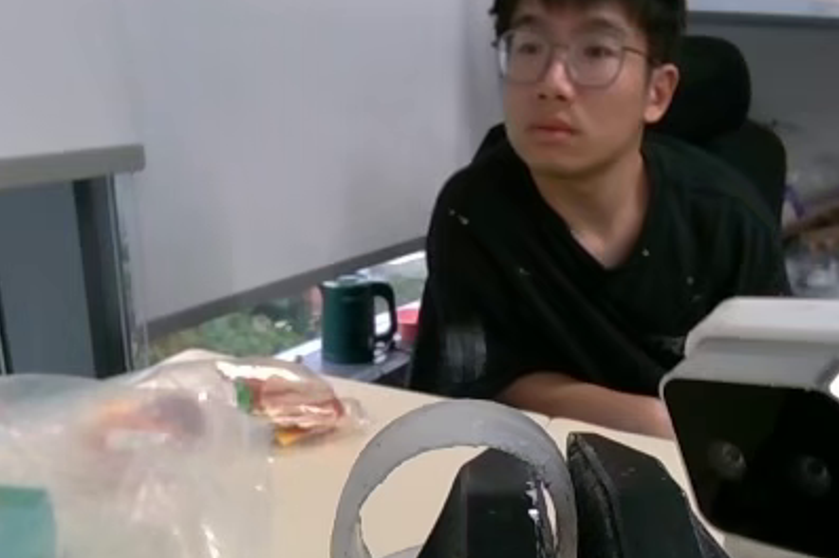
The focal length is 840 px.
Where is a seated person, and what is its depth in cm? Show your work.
Position in the image: (605, 212)
Edge pixels: (481, 148), (767, 206)
Size in the image = √((767 − 481)² + (206 − 148)²) = 292 px
True size ≈ 33.3 cm
Depth = focal length × true size / size in the image = 840 × 33.3 / 292 = 95.8 cm
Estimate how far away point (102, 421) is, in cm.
44.7
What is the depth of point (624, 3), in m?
0.809
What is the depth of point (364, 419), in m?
0.692
